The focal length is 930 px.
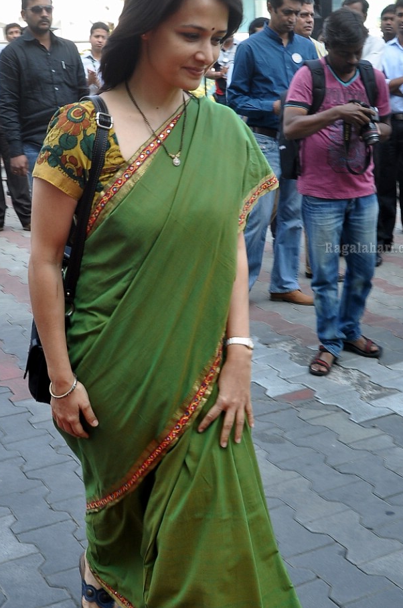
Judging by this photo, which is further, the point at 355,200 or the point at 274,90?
the point at 274,90

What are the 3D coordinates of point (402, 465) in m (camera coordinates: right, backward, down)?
(0.85, -3.90, 0.68)

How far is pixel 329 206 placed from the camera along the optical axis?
5021 millimetres

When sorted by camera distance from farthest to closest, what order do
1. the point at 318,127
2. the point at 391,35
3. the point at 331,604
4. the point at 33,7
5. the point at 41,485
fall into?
1. the point at 391,35
2. the point at 33,7
3. the point at 318,127
4. the point at 41,485
5. the point at 331,604

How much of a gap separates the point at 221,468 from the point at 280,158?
394 centimetres

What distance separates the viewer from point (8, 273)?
7655mm

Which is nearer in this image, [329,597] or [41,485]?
[329,597]

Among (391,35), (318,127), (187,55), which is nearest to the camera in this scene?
(187,55)

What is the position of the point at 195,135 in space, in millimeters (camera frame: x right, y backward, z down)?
(-16, -2293, -413)

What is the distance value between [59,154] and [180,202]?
1.00ft

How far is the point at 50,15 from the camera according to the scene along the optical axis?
7639 mm

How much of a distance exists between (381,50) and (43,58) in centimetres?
287

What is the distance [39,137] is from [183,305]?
5.99 m

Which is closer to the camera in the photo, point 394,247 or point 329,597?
point 329,597

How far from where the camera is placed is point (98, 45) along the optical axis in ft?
38.8

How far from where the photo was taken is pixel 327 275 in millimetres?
5054

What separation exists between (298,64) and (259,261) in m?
1.34

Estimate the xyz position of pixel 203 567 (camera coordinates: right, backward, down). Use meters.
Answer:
(0.00, -2.24, 0.64)

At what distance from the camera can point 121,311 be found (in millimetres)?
2239

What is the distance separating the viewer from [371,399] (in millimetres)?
4639

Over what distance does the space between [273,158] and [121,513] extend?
13.9ft

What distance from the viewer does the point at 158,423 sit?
2287mm

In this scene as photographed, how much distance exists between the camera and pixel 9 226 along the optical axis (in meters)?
9.93
